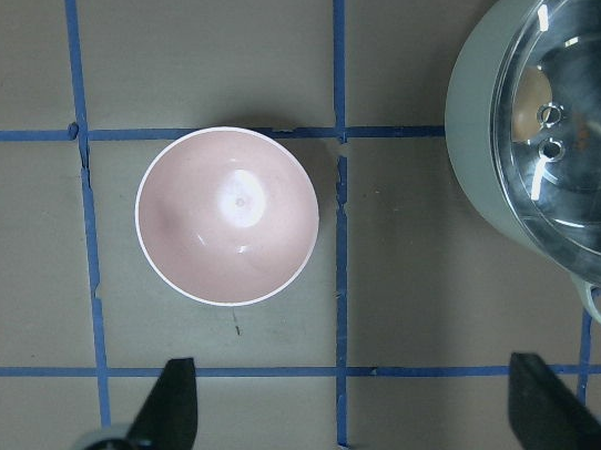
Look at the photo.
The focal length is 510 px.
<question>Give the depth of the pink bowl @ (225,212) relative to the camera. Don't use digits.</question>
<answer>Four hundred seventy-three millimetres.</answer>
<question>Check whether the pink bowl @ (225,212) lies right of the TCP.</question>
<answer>No.</answer>
